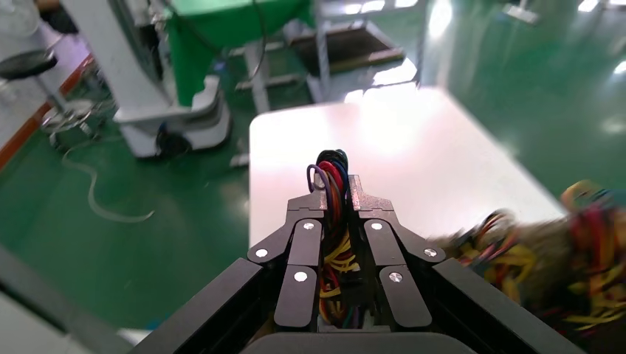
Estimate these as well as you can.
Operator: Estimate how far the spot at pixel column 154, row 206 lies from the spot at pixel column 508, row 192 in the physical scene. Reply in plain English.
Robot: It comes to 1.68 m.
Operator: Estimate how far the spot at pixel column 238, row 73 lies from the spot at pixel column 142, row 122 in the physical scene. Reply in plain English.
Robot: It comes to 1.25 m.
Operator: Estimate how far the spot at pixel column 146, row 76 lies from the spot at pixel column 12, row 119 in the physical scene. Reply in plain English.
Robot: It comes to 1.60 m.
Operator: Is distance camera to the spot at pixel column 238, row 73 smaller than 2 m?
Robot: no
